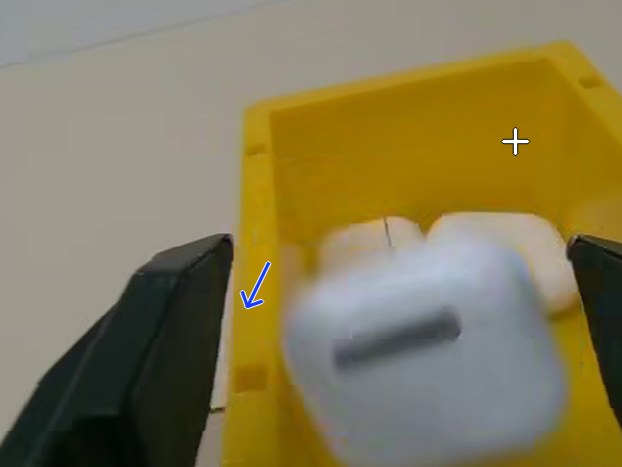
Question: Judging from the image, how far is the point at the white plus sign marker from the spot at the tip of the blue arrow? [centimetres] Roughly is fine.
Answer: approximately 12 cm

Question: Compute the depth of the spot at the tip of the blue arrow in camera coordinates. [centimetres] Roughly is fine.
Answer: approximately 14 cm

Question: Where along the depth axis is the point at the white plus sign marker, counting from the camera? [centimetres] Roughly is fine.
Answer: approximately 20 cm

